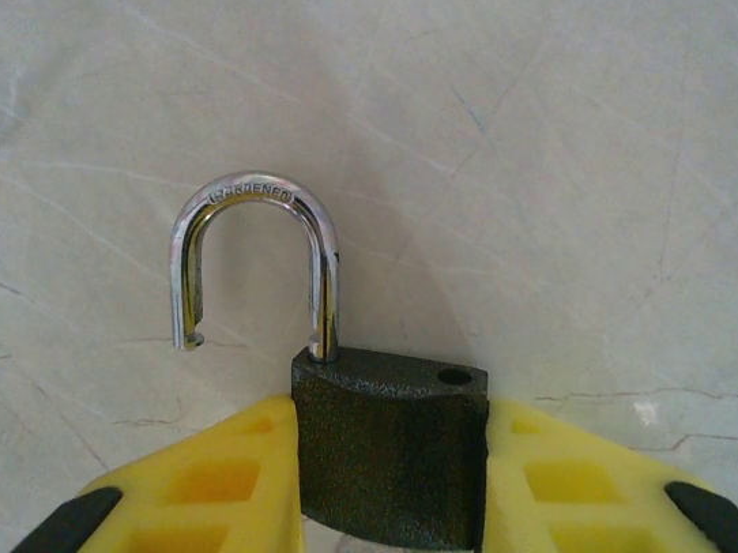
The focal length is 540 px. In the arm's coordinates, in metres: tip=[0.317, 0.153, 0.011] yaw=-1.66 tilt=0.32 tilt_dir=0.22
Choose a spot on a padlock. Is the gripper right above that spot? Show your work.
Padlock: pixel (392, 450)
Where the gripper would land: (390, 429)
Error right in the image ≈ 0.002 m
Error up in the image ≈ 0.003 m
Image right, in the arm's axes = (cos(yaw), sin(yaw)) = (cos(-1.66), sin(-1.66)) = (-0.089, -0.996)
Image up, in the arm's axes = (-sin(yaw), cos(yaw)) = (0.996, -0.089)
Move = error right · image right + error up · image up = 0.002 · (-0.089, -0.996) + 0.003 · (0.996, -0.089) = (0.003, -0.002) m
Target = tip + move = (0.317, 0.153) + (0.003, -0.002) = (0.320, 0.151) m
Length of the move = √(0.003² + (-0.002)²) = 0.004 m
Lined up (within 0.02 m)? 0.004 < 0.02, so yes
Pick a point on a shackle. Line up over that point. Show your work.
Shackle: pixel (244, 185)
Where the gripper would land: (390, 429)
Error right in the image ≈ -0.021 m
Error up in the image ≈ 0.043 m
Image right, in the arm's axes = (cos(yaw), sin(yaw)) = (cos(-1.66), sin(-1.66)) = (-0.089, -0.996)
Image up, in the arm's axes = (-sin(yaw), cos(yaw)) = (0.996, -0.089)
Move = error right · image right + error up · image up = -0.021 · (-0.089, -0.996) + 0.043 · (0.996, -0.089) = (0.045, 0.017) m
Target = tip + move = (0.317, 0.153) + (0.045, 0.017) = (0.362, 0.170) m
Length of the move = √(0.045² + 0.017²) = 0.048 m
Lined up to begin with (within 0.02 m)? 0.048 ≥ 0.02, so no
